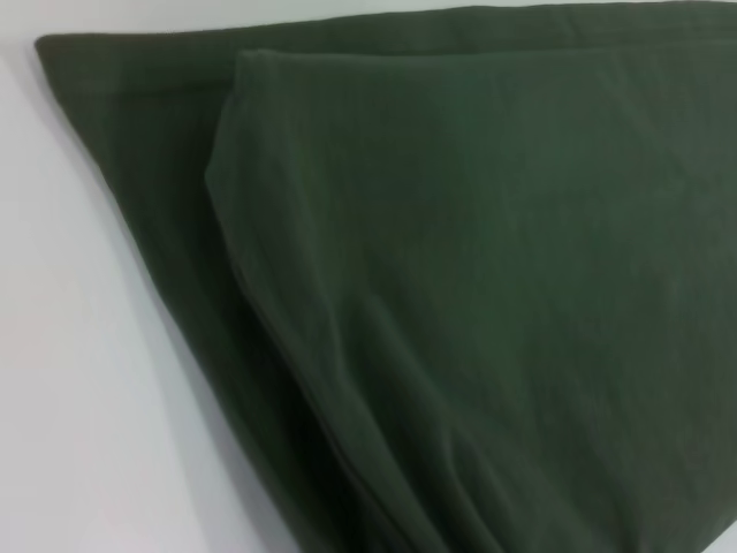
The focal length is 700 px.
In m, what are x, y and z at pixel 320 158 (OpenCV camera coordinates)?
(-0.014, -0.043, 0.249)

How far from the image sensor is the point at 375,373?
0.221 m

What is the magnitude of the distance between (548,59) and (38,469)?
0.277m

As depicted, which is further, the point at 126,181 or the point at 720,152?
the point at 720,152

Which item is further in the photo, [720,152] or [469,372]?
[720,152]

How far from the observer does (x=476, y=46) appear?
313 millimetres

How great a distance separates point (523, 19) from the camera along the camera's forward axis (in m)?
0.337

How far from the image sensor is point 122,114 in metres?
0.221

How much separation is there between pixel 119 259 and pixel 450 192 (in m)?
0.128

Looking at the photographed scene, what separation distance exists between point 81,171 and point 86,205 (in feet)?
0.038

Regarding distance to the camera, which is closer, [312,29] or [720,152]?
[312,29]

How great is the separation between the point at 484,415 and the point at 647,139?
0.612 ft

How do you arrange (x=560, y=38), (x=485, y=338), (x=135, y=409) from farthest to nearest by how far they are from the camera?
(x=560, y=38) > (x=485, y=338) > (x=135, y=409)

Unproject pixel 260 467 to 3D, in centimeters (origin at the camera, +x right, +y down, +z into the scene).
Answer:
(-2.8, 5.3, 19.8)

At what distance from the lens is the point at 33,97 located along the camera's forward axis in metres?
0.213

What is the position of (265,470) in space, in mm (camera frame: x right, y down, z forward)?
(-27, 54, 198)

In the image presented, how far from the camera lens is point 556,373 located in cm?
26.0

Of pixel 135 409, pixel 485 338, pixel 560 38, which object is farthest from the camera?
pixel 560 38

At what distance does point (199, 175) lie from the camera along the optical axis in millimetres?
225

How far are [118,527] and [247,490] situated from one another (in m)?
0.034

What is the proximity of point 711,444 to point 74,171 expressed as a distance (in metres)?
0.252

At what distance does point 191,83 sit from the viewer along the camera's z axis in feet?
0.778

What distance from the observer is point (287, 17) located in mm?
270
